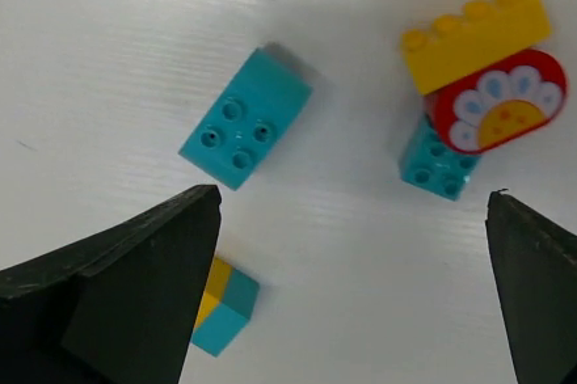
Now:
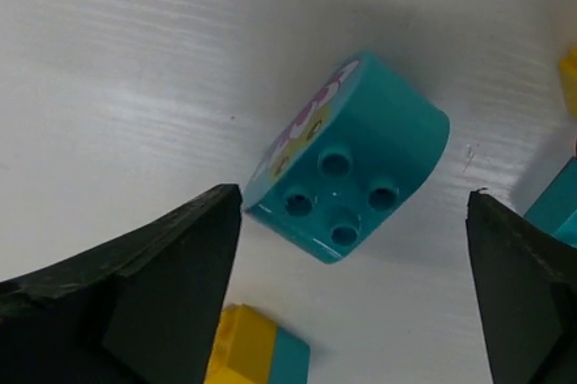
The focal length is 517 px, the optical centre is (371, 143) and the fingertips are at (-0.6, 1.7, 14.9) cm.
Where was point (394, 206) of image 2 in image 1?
[273, 139]
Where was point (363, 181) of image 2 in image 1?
[250, 123]
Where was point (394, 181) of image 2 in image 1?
[269, 122]
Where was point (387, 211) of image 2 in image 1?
[268, 143]
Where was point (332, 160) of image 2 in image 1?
[229, 110]
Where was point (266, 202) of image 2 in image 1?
[190, 140]
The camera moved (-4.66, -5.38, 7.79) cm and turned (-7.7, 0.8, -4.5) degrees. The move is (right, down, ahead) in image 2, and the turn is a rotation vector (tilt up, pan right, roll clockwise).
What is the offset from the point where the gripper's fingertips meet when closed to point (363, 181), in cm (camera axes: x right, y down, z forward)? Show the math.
Match in image 1: (250, 123)
Lens distortion: small
Corrected for the turn = (250, 123) rotated by (7.7, -0.8, 4.5) degrees = (245, 43)
Disparity in y = 43 − 181 = -138 px
Pixels from centre = 43 − 143 = -100 px
Depth = (focal length × move down − pixels from centre × move ahead) / disparity = (517 × (-5.38) − (-100) × 7.79) / (-138) = (-2781.46 − (-779)) / (-138) = -2002.46 / (-138) = 14.5 cm
Right of the camera = (x − centre x) × depth / focal length = (363 − 371) × 14.5 / 517 = -0.2 cm
Down from the camera = (y − centre y) × depth / focal length = (181 − 143) × 14.5 / 517 = 1.1 cm
From the fingertips = (right, down, depth) − fingertips = (-0.2, 1.1, 14.5) − (-0.6, 1.7, 14.9) = (0.4, -0.6, -0.4) cm
Between the fingers? yes
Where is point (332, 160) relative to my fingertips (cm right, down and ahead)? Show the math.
Match in image 1: (229, 110)
Lens distortion: small
Corrected for the turn = (229, 110) rotated by (7.7, -0.8, 4.5) degrees = (224, 27)
Disparity in y = 27 − 160 = -133 px
Pixels from centre = 27 − 143 = -116 px
Depth = (focal length × move down − pixels from centre × move ahead) / disparity = (517 × (-5.38) − (-116) × 7.79) / (-133) = (-2781.46 − (-903.64)) / (-133) = -1877.82 / (-133) = 14.1 cm
Right of the camera = (x − centre x) × depth / focal length = (332 − 371) × 14.1 / 517 = -1.1 cm
Down from the camera = (y − centre y) × depth / focal length = (160 − 143) × 14.1 / 517 = 0.5 cm
From the fingertips = (right, down, depth) − fingertips = (-1.1, 0.5, 14.1) − (-0.6, 1.7, 14.9) = (-0.5, -1.2, -0.8) cm
Between the fingers? maybe
